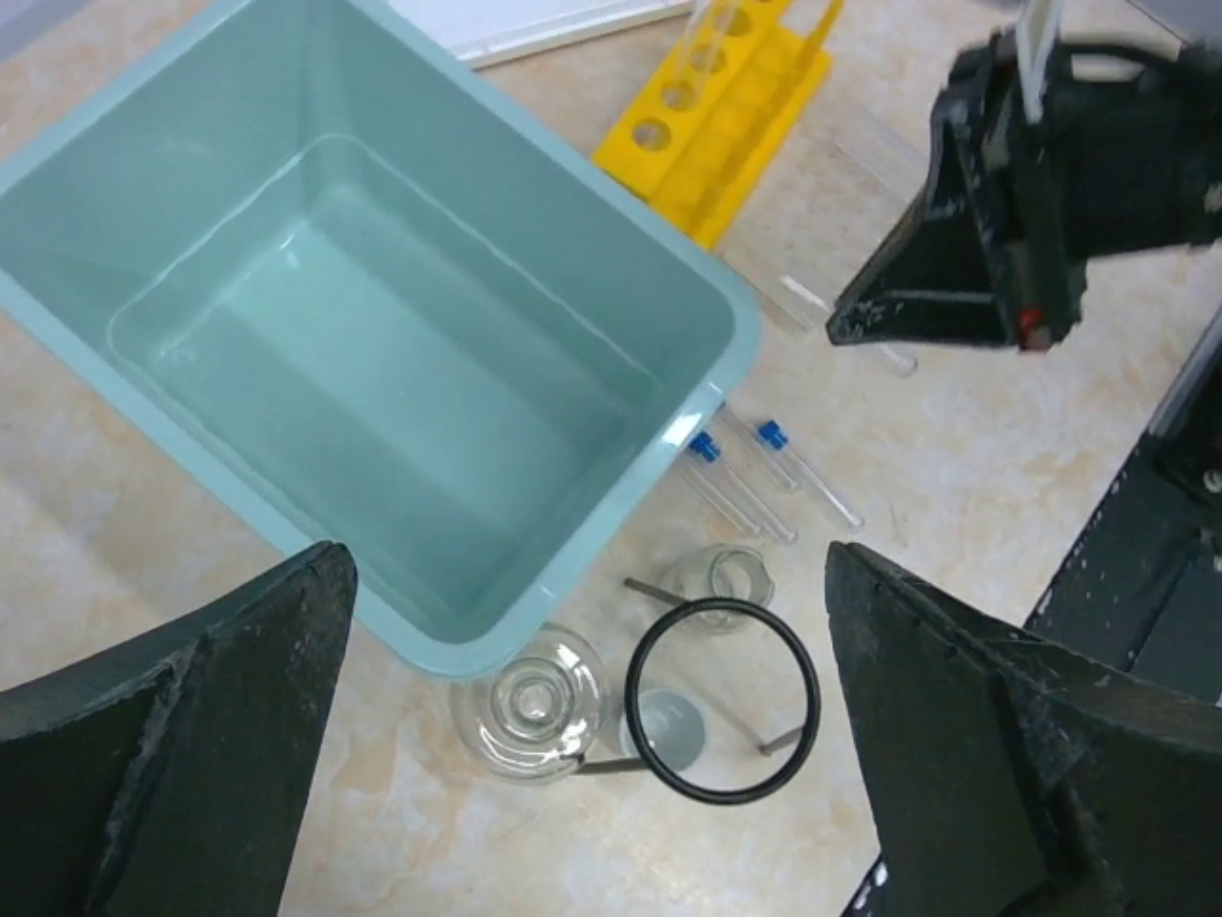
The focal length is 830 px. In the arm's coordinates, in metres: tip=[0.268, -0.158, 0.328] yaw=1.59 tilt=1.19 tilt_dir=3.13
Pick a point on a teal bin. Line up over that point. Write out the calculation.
Teal bin: pixel (384, 314)
Going straight down, the gripper lands at: (552, 669)
Error right in the image ≈ -0.102 m
Error up in the image ≈ 0.206 m
Image right, in the arm's axes = (cos(yaw), sin(yaw)) = (cos(1.59), sin(1.59)) = (-0.019, 1.000)
Image up, in the arm's axes = (-sin(yaw), cos(yaw)) = (-1.000, -0.019)
Move = error right × image right + error up × image up = -0.102 × (-0.019, 1.000) + 0.206 × (-1.000, -0.019) = (-0.204, -0.106) m
New position = tip + move = (0.268, -0.158) + (-0.204, -0.106) = (0.064, -0.264) m
Distance to move = √((-0.204)² + (-0.106)²) = 0.230 m
Lined up before the move (within 0.02 m)? 0.230 ≥ 0.02, so no
